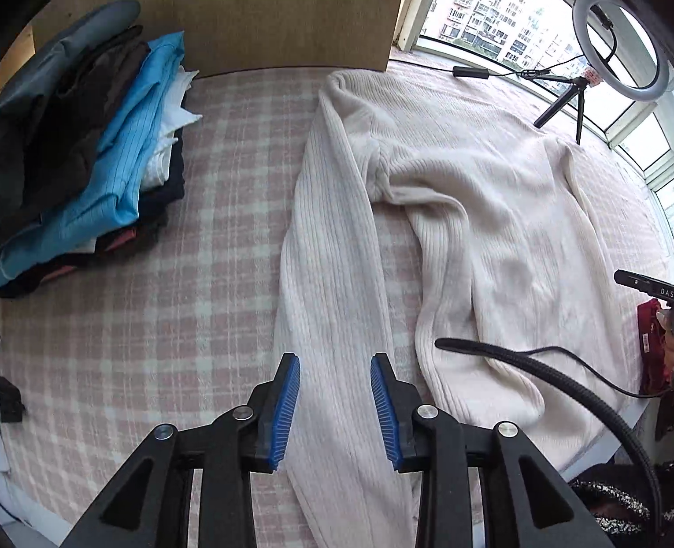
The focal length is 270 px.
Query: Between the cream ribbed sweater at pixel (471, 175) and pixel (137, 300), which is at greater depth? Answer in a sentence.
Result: Of the pair the cream ribbed sweater at pixel (471, 175) and pixel (137, 300), the one farther out is the cream ribbed sweater at pixel (471, 175).
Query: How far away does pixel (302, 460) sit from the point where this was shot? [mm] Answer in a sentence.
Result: The camera sees pixel (302, 460) at a depth of 131 millimetres.
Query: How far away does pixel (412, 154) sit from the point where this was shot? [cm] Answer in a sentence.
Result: Relative to the camera, pixel (412, 154) sits at a depth of 22.0 centimetres.
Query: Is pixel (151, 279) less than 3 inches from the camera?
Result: no
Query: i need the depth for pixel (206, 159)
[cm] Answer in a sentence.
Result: Seen from the camera, pixel (206, 159) lies at a depth of 19.9 centimetres.
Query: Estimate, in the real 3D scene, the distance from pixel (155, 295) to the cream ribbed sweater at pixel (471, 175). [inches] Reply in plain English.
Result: Straight-line distance, pixel (155, 295) to the cream ribbed sweater at pixel (471, 175): 11.0 inches.
